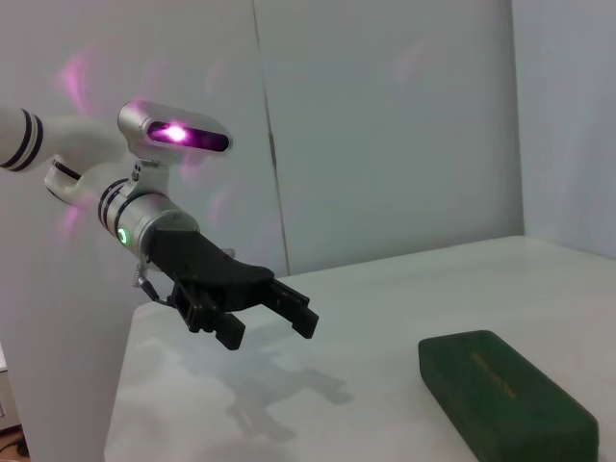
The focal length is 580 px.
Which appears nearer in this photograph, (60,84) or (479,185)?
(60,84)

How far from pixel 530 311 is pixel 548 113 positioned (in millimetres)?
320

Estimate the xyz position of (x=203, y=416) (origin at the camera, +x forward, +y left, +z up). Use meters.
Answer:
(0.479, 0.090, -0.150)

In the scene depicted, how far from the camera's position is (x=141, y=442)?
45.2 centimetres

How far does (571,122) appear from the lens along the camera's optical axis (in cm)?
76.4

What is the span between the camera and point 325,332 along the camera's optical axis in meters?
0.624

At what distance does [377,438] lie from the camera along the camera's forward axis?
425 mm

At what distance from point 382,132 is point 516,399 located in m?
0.529

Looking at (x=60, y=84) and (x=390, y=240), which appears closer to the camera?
(x=60, y=84)

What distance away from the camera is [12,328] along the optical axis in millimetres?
771

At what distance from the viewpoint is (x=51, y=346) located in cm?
79.0

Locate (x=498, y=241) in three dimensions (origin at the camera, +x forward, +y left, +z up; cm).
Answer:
(91.3, -28.7, -1.3)

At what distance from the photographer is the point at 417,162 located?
0.878 metres

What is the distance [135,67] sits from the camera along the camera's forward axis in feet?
2.407

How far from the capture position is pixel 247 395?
1.662ft

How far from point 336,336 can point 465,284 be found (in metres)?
0.210

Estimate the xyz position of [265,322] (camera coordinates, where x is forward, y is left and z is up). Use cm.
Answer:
(66.5, 5.6, -10.3)

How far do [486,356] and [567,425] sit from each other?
0.099 metres

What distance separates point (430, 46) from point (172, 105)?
36.9cm

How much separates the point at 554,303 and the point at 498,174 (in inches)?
12.81
